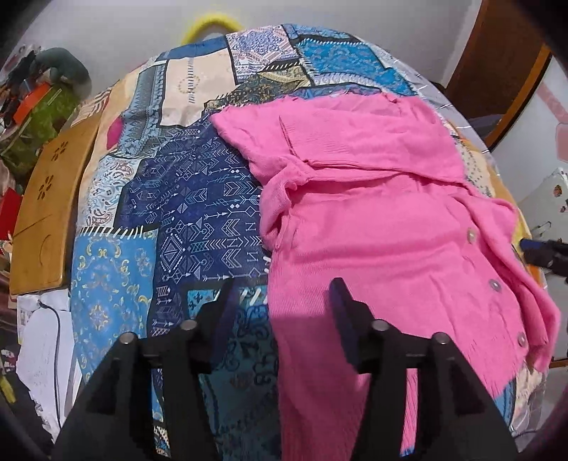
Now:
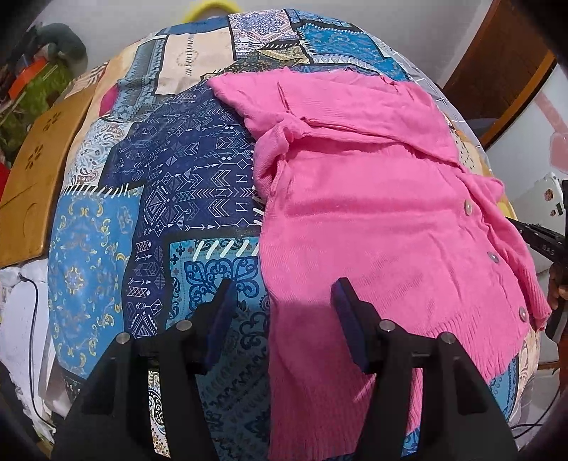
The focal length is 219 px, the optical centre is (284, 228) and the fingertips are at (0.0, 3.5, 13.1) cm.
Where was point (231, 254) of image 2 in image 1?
[245, 302]
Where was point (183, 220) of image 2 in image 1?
[200, 270]
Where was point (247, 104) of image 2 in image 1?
[250, 146]
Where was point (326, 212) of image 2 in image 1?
[330, 259]
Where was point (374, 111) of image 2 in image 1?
[378, 142]
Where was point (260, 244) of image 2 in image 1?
[269, 291]
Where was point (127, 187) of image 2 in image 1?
[142, 229]
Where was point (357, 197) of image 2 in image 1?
[361, 243]
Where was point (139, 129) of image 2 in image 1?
[147, 168]
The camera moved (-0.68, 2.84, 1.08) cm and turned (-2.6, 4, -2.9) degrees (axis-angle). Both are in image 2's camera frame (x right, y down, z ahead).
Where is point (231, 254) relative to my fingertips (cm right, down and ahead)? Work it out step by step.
In image 1: (245, 302)
Lens distortion: too large to triangulate
Depth ≈ 13.9 cm
Right of the camera = (x - centre x) * depth / focal length = (231 - 284) * 13.9 / 219 = -3.4 cm
Down from the camera = (y - centre y) * depth / focal length = (254 - 228) * 13.9 / 219 = 1.7 cm
Offset = (right, down, depth) - fingertips = (-3.4, 1.7, 13.9) - (0.0, 3.5, 13.1) = (-3.4, -1.8, 0.8) cm
Between the fingers? maybe
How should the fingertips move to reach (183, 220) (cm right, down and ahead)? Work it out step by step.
In image 1: (200, 270)
Lens distortion: too large to triangulate
Depth ≈ 15.1 cm
Right of the camera ≈ -7.5 cm
Down from the camera ≈ -0.6 cm
Offset = (right, down, depth) - fingertips = (-7.5, -0.6, 15.1) - (0.0, 3.5, 13.1) = (-7.5, -4.1, 2.0) cm
Between the fingers? no
